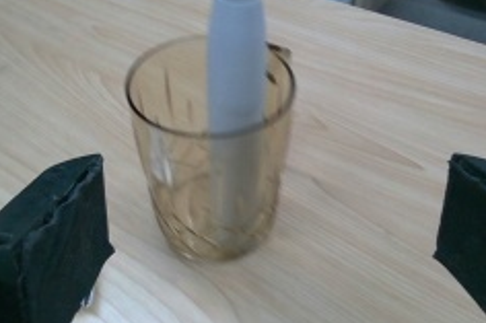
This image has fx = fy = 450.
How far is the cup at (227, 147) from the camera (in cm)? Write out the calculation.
Physical span ≈ 6.8 cm
Edge pixels: (139, 147), (287, 147)
Span in the image = 287 - 139 = 148 px
Depth = focal length · physical span / span in the image = 450 · 6.8 / 148 = 20.7 cm
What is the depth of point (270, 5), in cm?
46.5
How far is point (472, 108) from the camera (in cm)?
34.5
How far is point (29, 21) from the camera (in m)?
0.448
